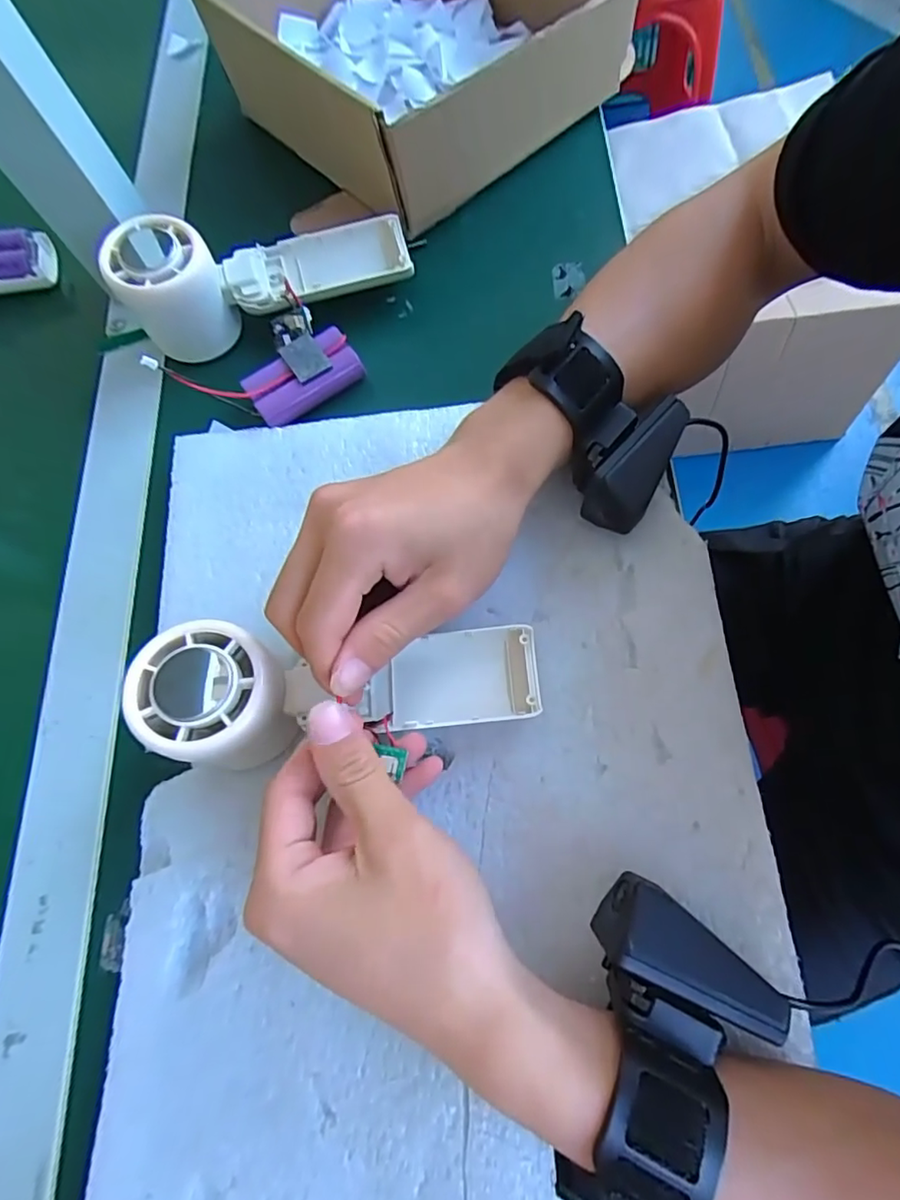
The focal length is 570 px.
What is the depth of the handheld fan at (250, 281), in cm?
33.4
